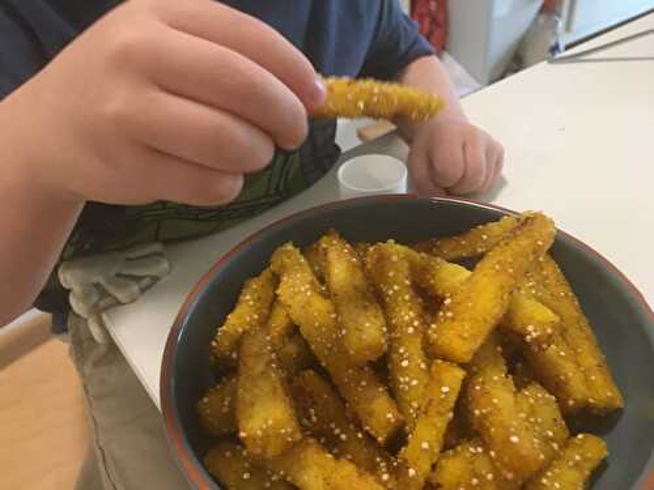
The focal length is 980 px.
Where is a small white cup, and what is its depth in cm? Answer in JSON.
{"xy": [372, 175], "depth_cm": 57.8}
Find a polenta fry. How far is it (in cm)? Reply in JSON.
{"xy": [331, 345], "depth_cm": 43.4}
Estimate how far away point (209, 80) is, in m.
0.397
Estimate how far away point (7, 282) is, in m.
0.478
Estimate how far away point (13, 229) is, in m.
0.455
